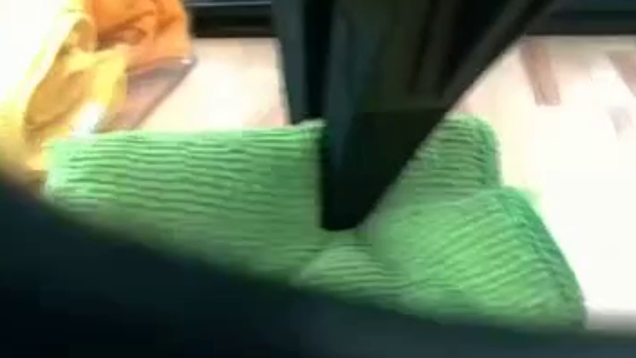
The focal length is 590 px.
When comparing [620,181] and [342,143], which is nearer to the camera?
[342,143]

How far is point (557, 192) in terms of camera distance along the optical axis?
0.715ft

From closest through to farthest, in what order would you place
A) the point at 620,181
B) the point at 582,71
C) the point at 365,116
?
1. the point at 365,116
2. the point at 620,181
3. the point at 582,71

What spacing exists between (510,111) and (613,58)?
0.086 m

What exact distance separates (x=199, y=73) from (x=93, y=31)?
69 mm

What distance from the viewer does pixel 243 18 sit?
382 millimetres

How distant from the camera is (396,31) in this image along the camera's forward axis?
0.107 m

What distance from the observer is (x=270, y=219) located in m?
0.123

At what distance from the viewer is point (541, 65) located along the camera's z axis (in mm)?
320

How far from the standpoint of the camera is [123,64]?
11.62 inches

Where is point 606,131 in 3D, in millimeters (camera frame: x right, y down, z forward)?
(120, -19, 257)

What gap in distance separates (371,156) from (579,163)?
0.139 meters

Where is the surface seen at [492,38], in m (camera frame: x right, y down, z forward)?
(0.034, -0.027, 0.122)

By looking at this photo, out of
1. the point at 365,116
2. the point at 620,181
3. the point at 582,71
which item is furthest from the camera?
the point at 582,71

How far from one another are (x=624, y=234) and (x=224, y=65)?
0.749ft

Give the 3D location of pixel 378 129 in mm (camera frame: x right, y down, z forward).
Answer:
(12, -10, 124)

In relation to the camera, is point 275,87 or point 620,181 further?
point 275,87

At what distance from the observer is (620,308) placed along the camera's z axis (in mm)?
167

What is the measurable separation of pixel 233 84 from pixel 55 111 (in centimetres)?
10.3

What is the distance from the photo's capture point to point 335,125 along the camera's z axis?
0.126 metres

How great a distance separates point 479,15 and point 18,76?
0.609ft

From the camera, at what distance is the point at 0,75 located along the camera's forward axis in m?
0.227
